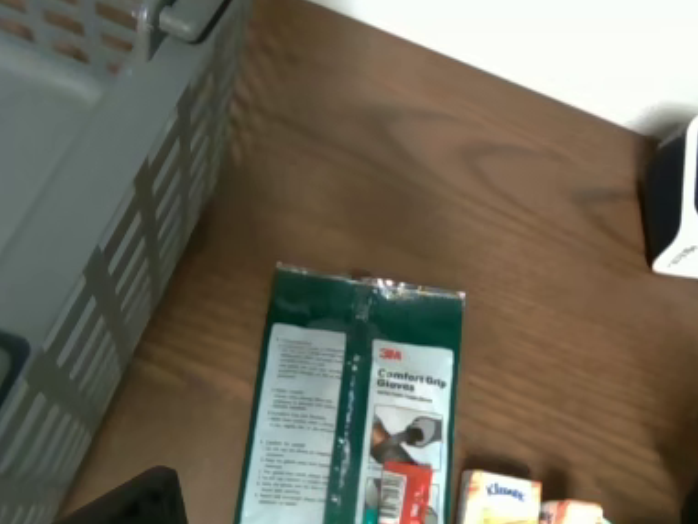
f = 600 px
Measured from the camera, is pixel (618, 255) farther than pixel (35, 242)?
yes
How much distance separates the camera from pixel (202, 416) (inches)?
15.5 inches
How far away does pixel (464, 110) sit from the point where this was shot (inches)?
21.0 inches
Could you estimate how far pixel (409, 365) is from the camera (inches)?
16.5 inches
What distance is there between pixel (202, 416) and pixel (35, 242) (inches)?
8.9 inches
